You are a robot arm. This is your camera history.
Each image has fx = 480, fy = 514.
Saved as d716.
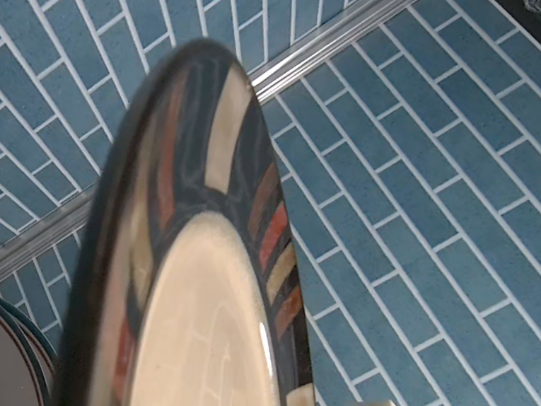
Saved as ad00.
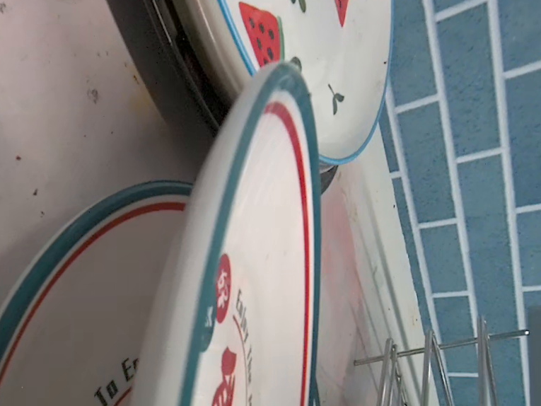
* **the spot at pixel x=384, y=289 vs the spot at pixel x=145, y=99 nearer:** the spot at pixel x=145, y=99
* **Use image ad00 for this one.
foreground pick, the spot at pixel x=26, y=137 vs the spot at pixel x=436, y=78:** the spot at pixel x=26, y=137
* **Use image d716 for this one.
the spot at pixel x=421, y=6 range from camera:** 33.8 inches
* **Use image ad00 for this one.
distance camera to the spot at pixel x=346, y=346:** 14.5 inches
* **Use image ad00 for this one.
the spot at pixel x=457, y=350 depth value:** 26.6 inches
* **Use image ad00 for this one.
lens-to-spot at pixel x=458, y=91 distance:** 21.1 inches
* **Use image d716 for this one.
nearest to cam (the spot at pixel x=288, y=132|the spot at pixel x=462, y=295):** the spot at pixel x=462, y=295
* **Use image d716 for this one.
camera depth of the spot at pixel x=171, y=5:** 23.9 inches
